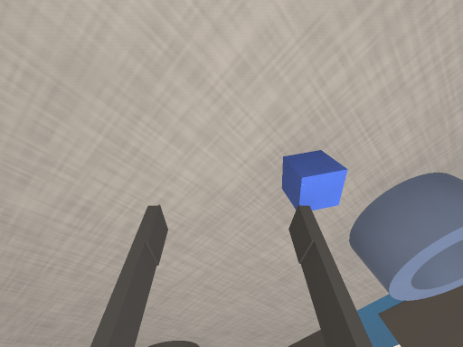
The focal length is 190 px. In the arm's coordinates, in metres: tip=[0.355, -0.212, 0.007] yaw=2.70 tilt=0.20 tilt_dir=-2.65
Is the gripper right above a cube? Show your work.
Cube: at (313, 180)
Going straight down, the gripper lands at: (222, 183)
Error right in the picture ≈ 0.050 m
Error up in the picture ≈ 0.017 m
Picture right, in the arm's axes = (cos(yaw), sin(yaw)) = (cos(2.70), sin(2.70)) = (-0.904, 0.427)
Picture up, in the arm's axes = (-sin(yaw), cos(yaw)) = (-0.427, -0.904)
Move = error right · picture right + error up · picture up = 0.050 · (-0.904, 0.427) + 0.017 · (-0.427, -0.904) = (-0.052, 0.006) m
Target = tip + move = (0.355, -0.212) + (-0.052, 0.006) = (0.303, -0.206) m
Length of the move = √((-0.052)² + 0.006²) = 0.052 m
Lined up (within 0.02 m)? 0.052 ≥ 0.02, so no
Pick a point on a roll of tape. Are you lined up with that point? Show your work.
Roll of tape: at (414, 237)
Going straight down, the gripper lands at: (222, 183)
Error right in the picture ≈ 0.136 m
Error up in the picture ≈ -0.031 m
Picture right, in the arm's axes = (cos(yaw), sin(yaw)) = (cos(2.70), sin(2.70)) = (-0.904, 0.427)
Picture up, in the arm's axes = (-sin(yaw), cos(yaw)) = (-0.427, -0.904)
Move = error right · picture right + error up · picture up = 0.136 · (-0.904, 0.427) + (-0.031) · (-0.427, -0.904) = (-0.110, 0.086) m
Target = tip + move = (0.355, -0.212) + (-0.110, 0.086) = (0.245, -0.126) m
Length of the move = √((-0.110)² + 0.086²) = 0.140 m
Lined up (within 0.02 m)? 0.140 ≥ 0.02, so no
